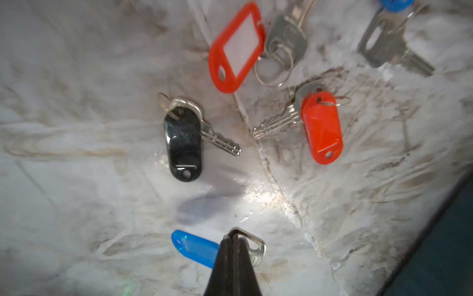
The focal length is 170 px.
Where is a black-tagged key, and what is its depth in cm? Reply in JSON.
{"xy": [181, 130], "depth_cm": 10.6}
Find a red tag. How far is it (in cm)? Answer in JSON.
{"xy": [237, 48], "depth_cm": 7.8}
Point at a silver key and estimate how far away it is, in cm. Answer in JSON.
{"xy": [224, 143], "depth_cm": 11.4}
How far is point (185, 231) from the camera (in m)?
0.138
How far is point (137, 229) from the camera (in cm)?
13.5
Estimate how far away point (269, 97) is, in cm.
10.6
